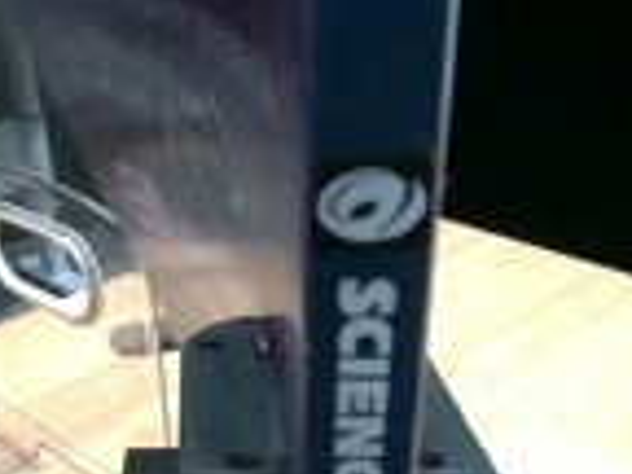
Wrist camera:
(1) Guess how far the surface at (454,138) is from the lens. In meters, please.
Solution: Roughly 1.800 m.
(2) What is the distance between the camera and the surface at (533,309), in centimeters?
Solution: Roughly 57.8 cm.
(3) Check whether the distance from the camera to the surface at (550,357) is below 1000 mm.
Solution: Yep.
